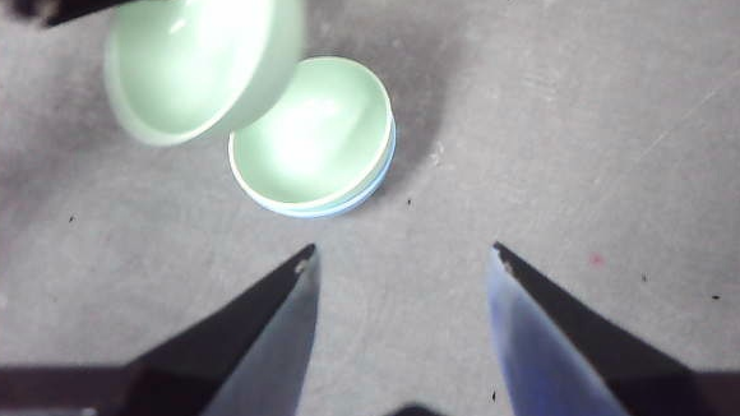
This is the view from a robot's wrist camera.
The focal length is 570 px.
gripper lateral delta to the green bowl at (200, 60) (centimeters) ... 14 to the left
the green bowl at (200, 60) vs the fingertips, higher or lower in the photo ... higher
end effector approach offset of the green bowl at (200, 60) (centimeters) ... 28
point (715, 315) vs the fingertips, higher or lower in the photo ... lower
